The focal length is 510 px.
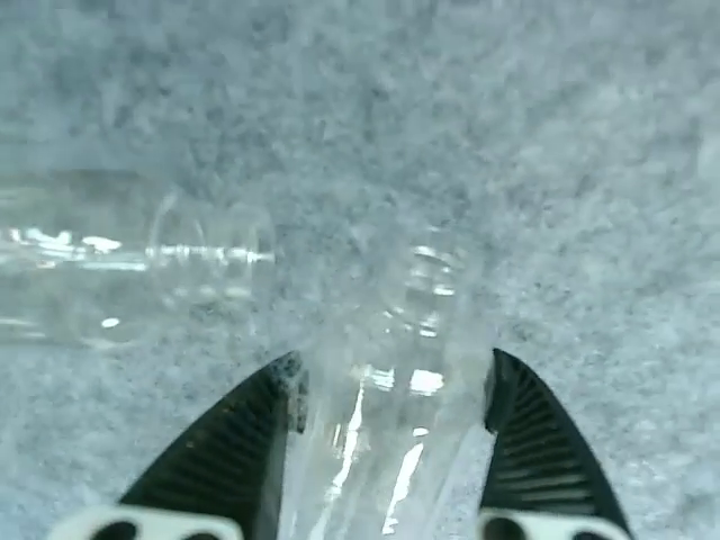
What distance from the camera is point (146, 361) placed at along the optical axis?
0.151m

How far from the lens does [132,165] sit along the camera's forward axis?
0.114 m

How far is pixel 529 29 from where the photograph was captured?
90 mm

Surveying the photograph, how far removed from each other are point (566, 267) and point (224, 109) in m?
0.082

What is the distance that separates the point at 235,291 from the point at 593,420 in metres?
0.104

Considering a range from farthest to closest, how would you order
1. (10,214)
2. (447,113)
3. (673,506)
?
1. (673,506)
2. (10,214)
3. (447,113)

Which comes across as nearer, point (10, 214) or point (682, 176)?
point (682, 176)

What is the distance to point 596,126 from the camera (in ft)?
0.319

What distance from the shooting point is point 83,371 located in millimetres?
158

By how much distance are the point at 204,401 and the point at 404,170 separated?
0.100m

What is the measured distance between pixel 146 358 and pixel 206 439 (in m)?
0.068

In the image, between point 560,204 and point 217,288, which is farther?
point 217,288

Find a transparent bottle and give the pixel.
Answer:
(383, 444)

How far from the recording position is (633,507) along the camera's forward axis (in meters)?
0.161

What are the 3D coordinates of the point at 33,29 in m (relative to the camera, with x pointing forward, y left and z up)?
(0.100, 0.067, 0.048)

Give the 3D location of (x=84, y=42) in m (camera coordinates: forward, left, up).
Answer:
(0.100, 0.057, 0.045)

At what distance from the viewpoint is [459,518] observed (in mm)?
162

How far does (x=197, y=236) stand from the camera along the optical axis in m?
0.123
